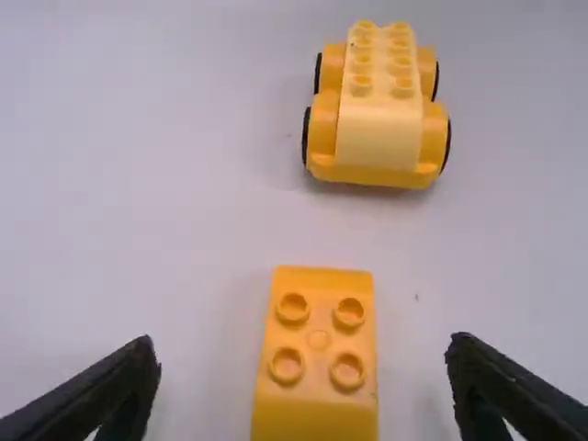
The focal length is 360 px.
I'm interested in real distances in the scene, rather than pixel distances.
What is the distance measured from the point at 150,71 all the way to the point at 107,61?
0.033 meters

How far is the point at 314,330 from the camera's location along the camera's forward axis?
0.099 meters

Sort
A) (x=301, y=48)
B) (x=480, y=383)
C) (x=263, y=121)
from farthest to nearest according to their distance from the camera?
(x=301, y=48), (x=263, y=121), (x=480, y=383)

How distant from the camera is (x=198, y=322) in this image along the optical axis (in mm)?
124

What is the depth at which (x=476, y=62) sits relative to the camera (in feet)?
0.761

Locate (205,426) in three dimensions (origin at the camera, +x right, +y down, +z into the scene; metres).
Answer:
(-0.028, 0.060, 0.105)

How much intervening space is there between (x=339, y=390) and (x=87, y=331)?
0.089 m

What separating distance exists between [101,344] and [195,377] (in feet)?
0.114

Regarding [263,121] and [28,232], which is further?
[263,121]

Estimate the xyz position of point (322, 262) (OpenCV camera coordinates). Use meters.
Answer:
(0.008, 0.015, 0.139)

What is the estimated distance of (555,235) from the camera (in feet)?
0.485

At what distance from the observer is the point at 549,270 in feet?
0.451

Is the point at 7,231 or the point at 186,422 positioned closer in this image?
the point at 186,422

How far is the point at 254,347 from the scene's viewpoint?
0.391 feet

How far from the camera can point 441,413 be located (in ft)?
0.351

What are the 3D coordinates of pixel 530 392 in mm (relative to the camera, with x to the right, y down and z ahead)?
(41, 30, 63)

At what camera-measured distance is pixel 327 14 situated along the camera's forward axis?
0.894 ft

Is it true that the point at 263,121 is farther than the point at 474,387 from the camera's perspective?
Yes

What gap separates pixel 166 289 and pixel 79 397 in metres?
0.069

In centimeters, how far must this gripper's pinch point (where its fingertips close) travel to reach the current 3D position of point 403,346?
4.2

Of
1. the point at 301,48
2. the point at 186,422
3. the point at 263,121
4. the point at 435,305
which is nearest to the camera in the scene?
the point at 186,422

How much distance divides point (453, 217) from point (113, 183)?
0.502 feet

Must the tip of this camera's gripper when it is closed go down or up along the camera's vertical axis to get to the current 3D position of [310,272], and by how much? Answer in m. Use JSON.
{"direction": "up", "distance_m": 0.019}

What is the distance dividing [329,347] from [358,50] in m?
0.128

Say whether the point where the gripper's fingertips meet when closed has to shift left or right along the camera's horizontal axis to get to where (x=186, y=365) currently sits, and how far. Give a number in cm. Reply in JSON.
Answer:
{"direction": "left", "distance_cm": 3.8}

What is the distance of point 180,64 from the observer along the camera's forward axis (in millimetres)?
227

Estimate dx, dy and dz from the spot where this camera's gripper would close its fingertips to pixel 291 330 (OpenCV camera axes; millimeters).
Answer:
(-3, -5, 5)
